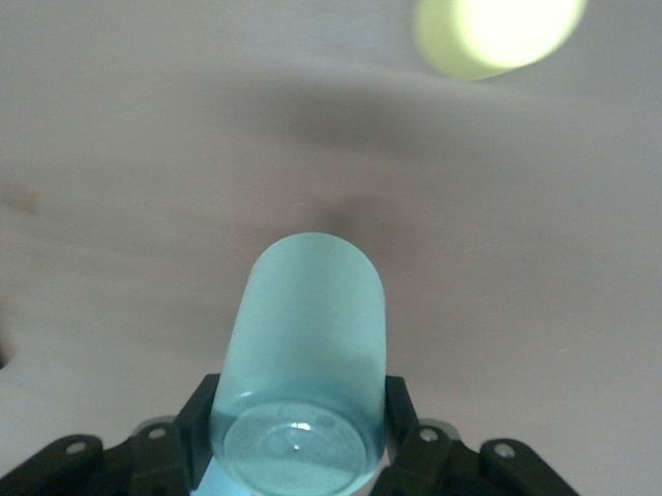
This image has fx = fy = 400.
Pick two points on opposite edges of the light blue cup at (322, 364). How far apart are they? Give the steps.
True size ≈ 5.5 cm
Opposite edges: (224, 364), (385, 364)
Size in pixels = 385 − 224 = 161 px
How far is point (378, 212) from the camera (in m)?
0.316
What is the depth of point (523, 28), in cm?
18.6
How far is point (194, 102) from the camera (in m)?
0.289
